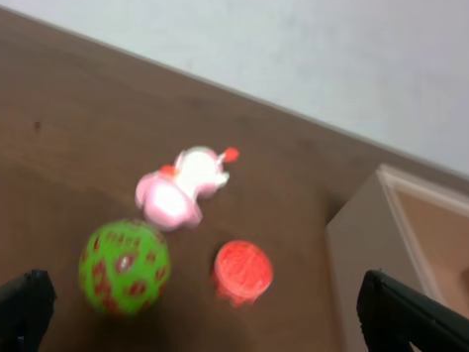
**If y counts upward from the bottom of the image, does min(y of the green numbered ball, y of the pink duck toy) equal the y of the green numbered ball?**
yes

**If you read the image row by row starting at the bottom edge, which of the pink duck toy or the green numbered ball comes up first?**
the green numbered ball

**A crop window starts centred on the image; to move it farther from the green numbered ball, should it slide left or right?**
right

